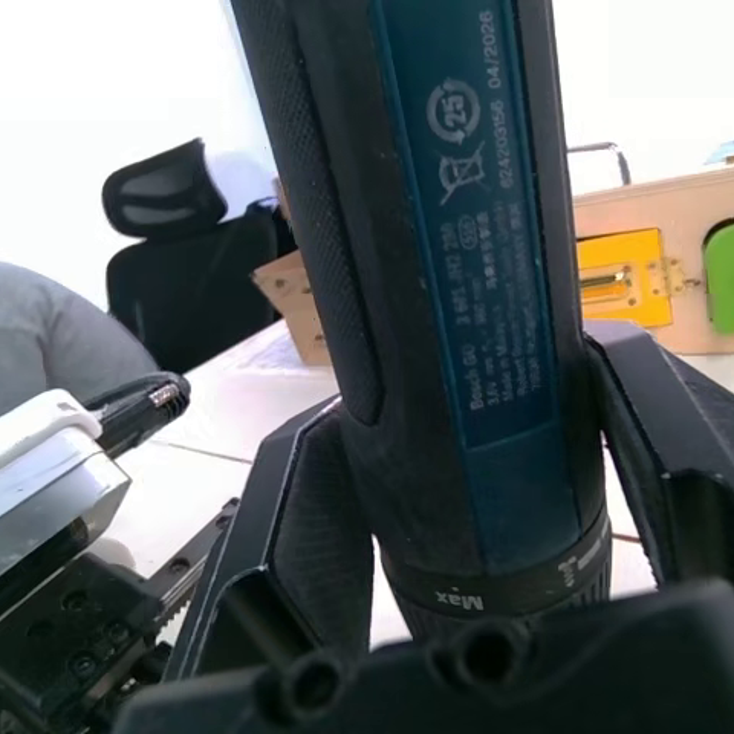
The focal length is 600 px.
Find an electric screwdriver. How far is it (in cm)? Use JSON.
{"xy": [415, 110], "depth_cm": 6.0}
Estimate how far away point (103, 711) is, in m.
0.13
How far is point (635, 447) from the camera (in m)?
0.06
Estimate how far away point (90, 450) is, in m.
0.12
